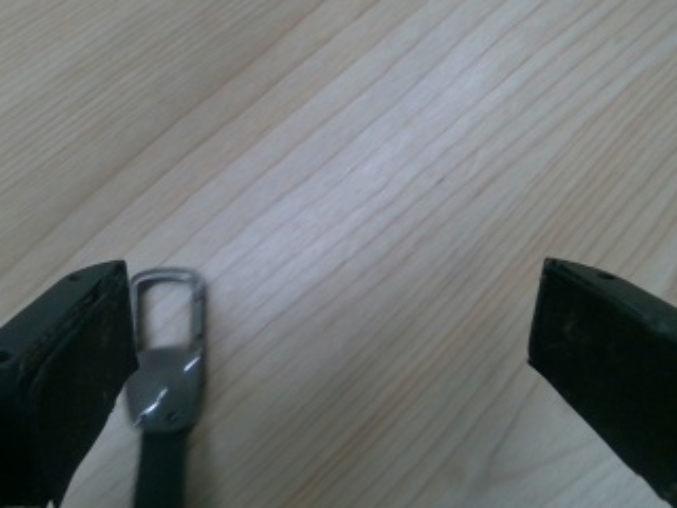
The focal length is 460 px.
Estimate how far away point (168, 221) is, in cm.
13.3
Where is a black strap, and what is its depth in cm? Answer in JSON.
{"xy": [163, 447], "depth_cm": 11.9}
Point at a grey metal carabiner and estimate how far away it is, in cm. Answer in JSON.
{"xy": [163, 388], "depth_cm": 12.1}
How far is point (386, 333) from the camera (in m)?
0.125
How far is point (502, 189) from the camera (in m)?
0.129
